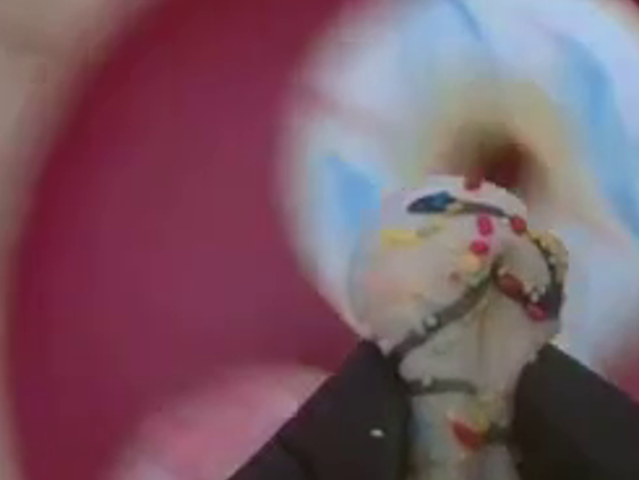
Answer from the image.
Operator: What's the camera's distance to the white-iced donut seen at (494, 116), in cm?
Robot: The photo places the white-iced donut seen at (494, 116) at a depth of 15.7cm.
Operator: Determine the distance from pixel (262, 332) to pixel (421, 369). In cm, please.
Robot: The distance of pixel (262, 332) from pixel (421, 369) is about 11.2cm.
Operator: As seen in the photo, which lies farther from the camera: pixel (280, 212) or pixel (439, 30)?
Robot: Out of pixel (280, 212) and pixel (439, 30), the one further from the camera is pixel (280, 212).
Operator: Tell me how far into the scene pixel (6, 392) sits, measured from the camera. In cm, please.
Robot: The range from the camera to pixel (6, 392) is 20.4cm.
